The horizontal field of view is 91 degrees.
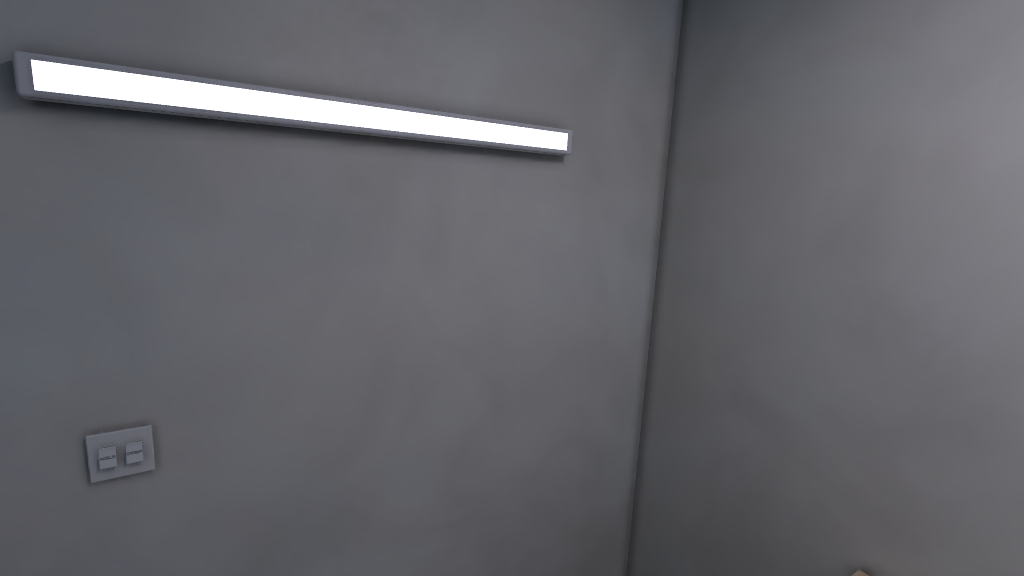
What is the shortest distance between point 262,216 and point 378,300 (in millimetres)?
279

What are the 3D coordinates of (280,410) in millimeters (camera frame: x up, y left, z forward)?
(-245, 462, 1001)

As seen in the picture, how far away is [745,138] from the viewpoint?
4.208 ft

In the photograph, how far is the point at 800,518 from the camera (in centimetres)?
122.6

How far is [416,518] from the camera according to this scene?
4.017 feet

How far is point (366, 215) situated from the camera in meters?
1.027

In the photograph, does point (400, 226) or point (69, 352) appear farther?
point (400, 226)

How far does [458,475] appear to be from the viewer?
1271 mm

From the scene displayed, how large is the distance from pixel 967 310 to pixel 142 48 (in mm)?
1502

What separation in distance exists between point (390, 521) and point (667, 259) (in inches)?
41.01

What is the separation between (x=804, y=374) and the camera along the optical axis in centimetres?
119.7

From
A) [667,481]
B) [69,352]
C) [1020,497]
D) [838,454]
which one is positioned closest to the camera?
[69,352]

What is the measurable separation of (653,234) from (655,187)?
0.457ft

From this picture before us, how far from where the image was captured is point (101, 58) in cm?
76.3

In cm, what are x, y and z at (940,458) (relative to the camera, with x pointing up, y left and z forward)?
(-33.6, -84.5, 98.9)

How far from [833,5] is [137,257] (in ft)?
4.802

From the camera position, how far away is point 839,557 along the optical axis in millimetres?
1157

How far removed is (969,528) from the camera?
958 mm

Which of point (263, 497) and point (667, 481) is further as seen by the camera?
point (667, 481)

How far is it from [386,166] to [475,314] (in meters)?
0.401

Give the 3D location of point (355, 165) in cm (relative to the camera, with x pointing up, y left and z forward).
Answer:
(24.4, 31.1, 99.8)

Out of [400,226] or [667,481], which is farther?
[667,481]

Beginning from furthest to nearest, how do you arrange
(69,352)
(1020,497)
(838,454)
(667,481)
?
1. (667,481)
2. (838,454)
3. (1020,497)
4. (69,352)
